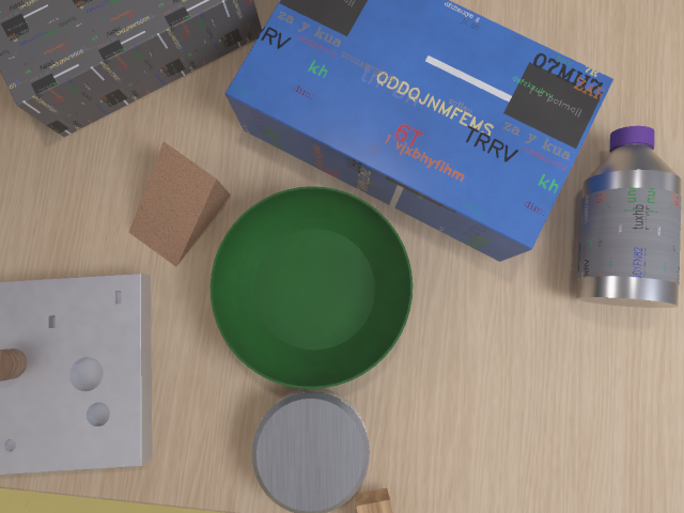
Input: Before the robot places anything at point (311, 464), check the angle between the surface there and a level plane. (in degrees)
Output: 0
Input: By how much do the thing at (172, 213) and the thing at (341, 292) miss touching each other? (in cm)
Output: 3.1
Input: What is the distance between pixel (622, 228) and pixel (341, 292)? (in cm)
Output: 21.0
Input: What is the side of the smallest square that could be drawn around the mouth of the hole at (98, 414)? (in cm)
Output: 1.8
